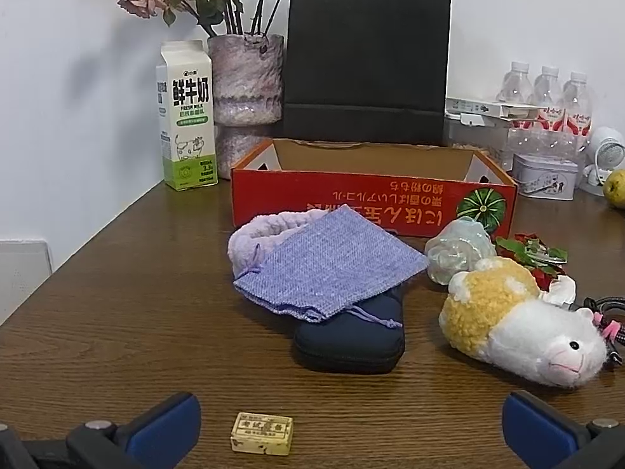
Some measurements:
How far apart are the small yellow block located at (257, 433) and the yellow-and-white plush hamster located at (493, 318) in real space, point to point? Answer in inches.
roughly 6 inches
